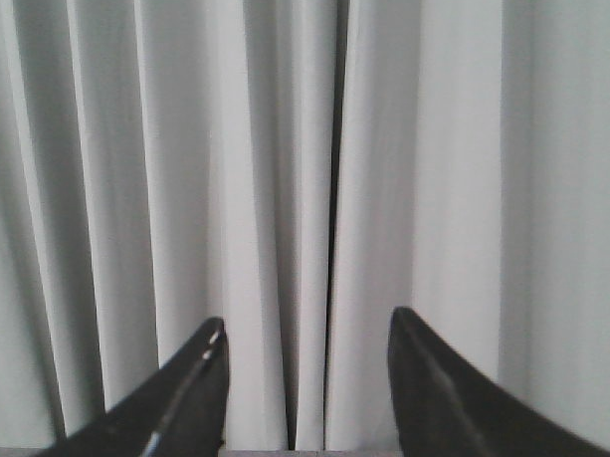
Estimate the distance from the camera to the spot at 574,121. (in cm) Just the number.
63.8
How far back from the lens is the spot at 327,257 (cm)? Just the number.
66.9
Let me know whether the spot at 382,227 is farther from the camera than 150 centimetres. Reply YES or NO.
NO
Where along the depth axis is the spot at 530,377, counting from the camera (cm)? Just the number.
70.9
For this image, determine the depth of the spot at 222,207. (in cm) Just the number.
68.8
Find the real distance, not the image one, between the spot at 222,207 and the spot at 574,50. (in cm) Just the number.
50.4
How far is the spot at 574,121 from the spot at 382,227 (cm)? Just the number.
28.1
What is the distance between the camera and the spot at 574,50 (cm)? Just the number.
62.3
